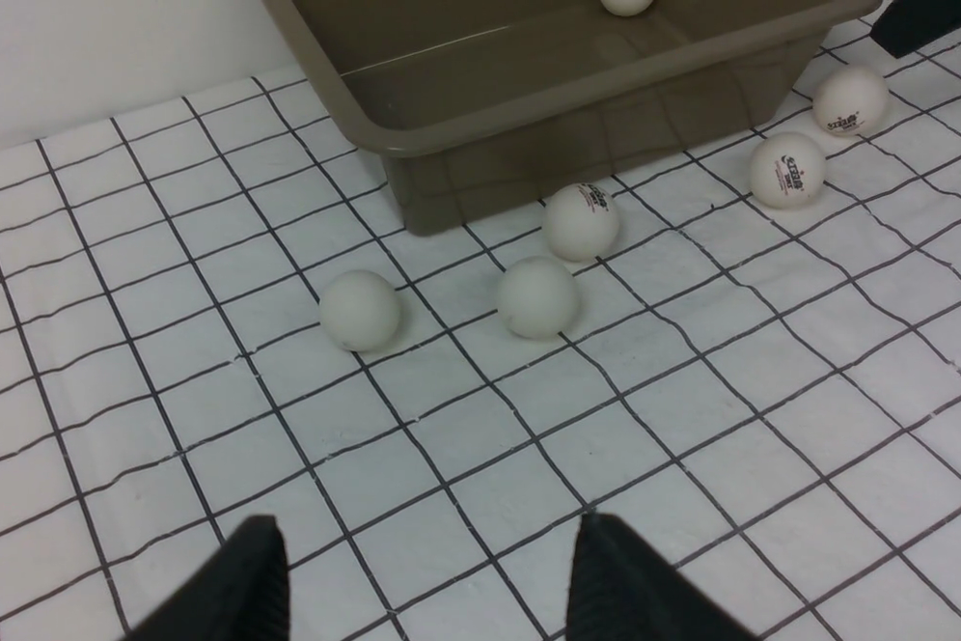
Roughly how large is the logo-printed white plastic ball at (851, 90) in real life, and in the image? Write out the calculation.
True span ~ 3.9 cm
Edges: (851, 66), (851, 135)
Span in pixels = 135 - 66 = 69 px
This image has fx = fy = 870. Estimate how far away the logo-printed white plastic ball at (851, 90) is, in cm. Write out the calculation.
Depth = focal length * true span / span in pixels = 870 * 3.9 / 69 = 49.2 cm
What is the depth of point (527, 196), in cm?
49.2
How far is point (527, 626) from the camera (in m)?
0.347
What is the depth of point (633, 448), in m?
0.396
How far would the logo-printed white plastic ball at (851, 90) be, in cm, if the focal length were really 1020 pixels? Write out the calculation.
Depth = focal length * true span / span in pixels = 1020 * 3.9 / 69 = 57.7 cm
